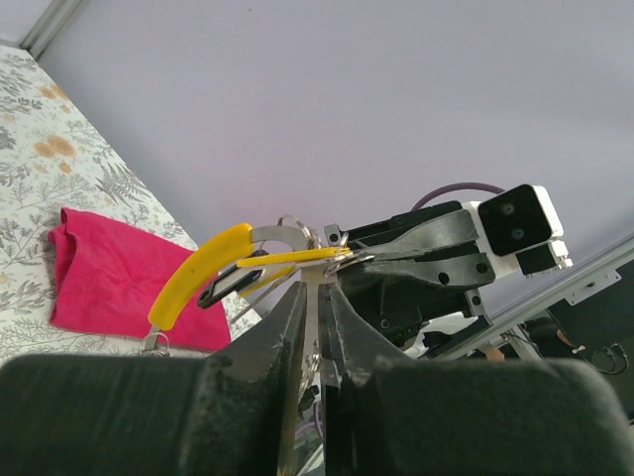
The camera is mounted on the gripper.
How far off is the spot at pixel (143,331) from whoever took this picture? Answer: The spot at pixel (143,331) is at a depth of 536 mm.
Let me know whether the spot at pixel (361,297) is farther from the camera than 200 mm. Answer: Yep
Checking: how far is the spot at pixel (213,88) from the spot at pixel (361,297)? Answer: Measured point to point, the spot at pixel (213,88) and the spot at pixel (361,297) are 659 mm apart.
